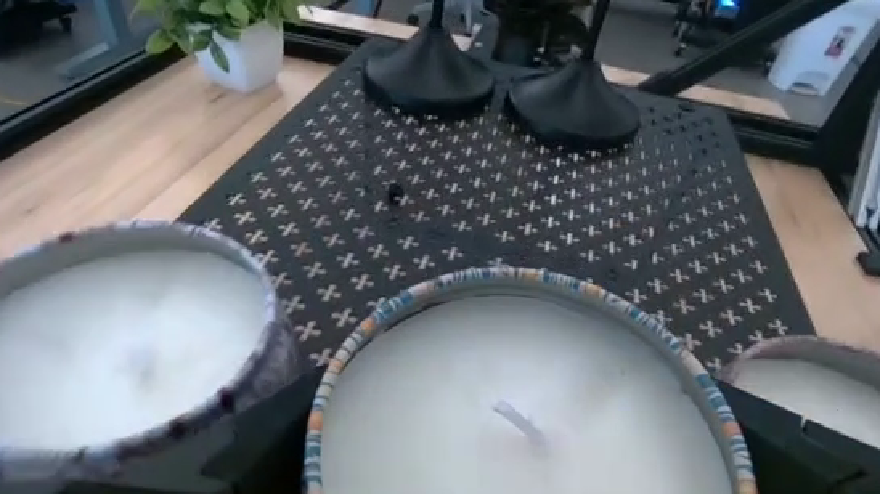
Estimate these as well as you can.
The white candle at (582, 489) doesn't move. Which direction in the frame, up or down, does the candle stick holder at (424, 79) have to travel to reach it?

down

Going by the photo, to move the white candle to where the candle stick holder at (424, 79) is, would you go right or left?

left

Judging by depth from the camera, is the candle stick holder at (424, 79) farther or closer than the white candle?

farther

